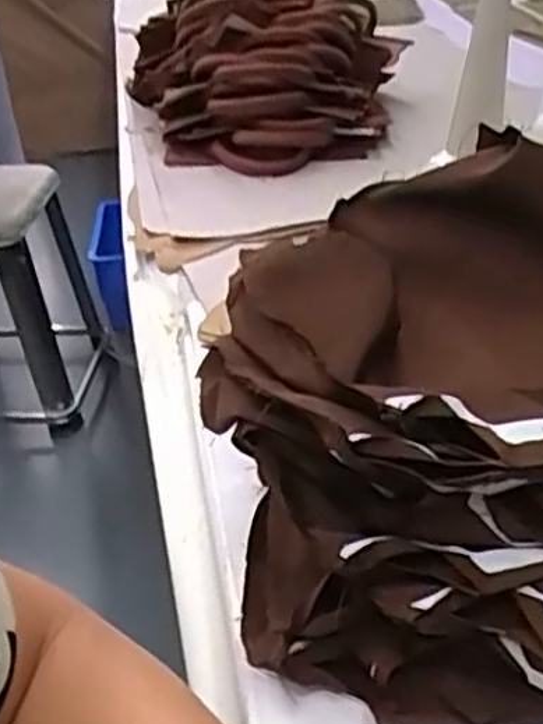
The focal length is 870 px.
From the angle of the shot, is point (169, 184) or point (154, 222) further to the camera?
point (169, 184)

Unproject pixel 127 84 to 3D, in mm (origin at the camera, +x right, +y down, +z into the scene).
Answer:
(-217, -419, 1333)

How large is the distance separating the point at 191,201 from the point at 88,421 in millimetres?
1161

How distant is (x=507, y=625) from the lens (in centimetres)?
36.6

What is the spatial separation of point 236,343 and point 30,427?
1.571 m

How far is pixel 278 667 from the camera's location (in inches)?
15.44

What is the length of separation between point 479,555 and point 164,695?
0.151m

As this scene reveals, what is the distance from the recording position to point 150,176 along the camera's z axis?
1023 mm

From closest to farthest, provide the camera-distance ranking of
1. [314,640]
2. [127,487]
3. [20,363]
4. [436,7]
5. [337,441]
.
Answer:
[337,441]
[314,640]
[436,7]
[127,487]
[20,363]

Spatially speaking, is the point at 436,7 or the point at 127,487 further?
the point at 127,487

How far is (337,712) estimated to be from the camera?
0.411m

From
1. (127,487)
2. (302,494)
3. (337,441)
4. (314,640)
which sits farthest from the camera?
(127,487)

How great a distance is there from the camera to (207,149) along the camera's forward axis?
1047 mm

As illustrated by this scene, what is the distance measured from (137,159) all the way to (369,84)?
0.322m

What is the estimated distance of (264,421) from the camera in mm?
440

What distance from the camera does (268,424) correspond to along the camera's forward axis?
438 millimetres

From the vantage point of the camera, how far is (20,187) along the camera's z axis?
1.809 metres

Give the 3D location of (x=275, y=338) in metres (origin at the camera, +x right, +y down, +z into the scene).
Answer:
(0.002, -0.012, 0.454)

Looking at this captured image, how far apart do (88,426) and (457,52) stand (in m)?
1.161

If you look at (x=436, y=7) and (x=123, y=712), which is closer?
(x=123, y=712)

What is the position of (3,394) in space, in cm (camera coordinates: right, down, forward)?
(-68.6, 8.2, 223.9)

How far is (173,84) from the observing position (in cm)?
108.6
